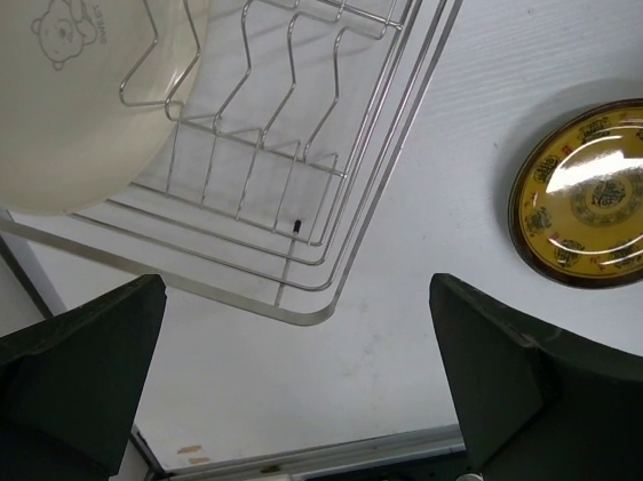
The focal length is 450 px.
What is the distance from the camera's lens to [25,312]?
48.2 cm

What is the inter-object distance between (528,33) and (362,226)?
0.605ft

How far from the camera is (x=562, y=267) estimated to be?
1.201 ft

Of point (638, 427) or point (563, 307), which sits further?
point (563, 307)

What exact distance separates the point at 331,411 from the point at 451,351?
36.6cm

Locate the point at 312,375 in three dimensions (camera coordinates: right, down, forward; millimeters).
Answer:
(-9, 134, 445)

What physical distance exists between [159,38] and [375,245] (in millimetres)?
230

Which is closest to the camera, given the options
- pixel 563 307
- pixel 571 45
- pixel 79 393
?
pixel 79 393

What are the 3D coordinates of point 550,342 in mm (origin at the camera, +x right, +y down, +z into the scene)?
(44, 19, 86)

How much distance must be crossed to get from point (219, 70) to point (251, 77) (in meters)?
0.024

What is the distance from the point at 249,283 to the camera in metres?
0.406

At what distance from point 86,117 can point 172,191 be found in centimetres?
11.3

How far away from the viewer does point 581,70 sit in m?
0.317

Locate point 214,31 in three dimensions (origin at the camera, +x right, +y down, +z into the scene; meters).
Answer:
(-0.077, -0.150, 0.315)

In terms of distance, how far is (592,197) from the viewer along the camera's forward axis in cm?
34.5

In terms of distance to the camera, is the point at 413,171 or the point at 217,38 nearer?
the point at 217,38

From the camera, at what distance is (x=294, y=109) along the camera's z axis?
33.6 cm

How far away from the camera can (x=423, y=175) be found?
0.356 metres

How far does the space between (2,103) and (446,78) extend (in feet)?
0.902

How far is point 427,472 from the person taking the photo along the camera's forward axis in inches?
19.48

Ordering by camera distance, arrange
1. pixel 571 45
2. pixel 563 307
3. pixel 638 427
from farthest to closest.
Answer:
pixel 563 307 → pixel 571 45 → pixel 638 427

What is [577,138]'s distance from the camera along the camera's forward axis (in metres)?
0.324

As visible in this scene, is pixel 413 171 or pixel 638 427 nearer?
pixel 638 427
